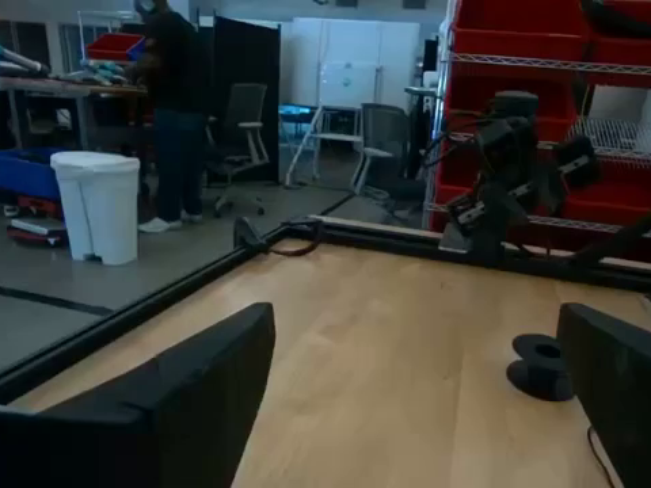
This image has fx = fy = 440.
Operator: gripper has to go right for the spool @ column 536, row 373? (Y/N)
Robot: Y
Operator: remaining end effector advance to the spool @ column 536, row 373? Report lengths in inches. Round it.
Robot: Approx. 10 inches.
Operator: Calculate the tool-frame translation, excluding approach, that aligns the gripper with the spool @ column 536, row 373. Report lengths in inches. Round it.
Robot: 5 inches to the right / 8 inches down.
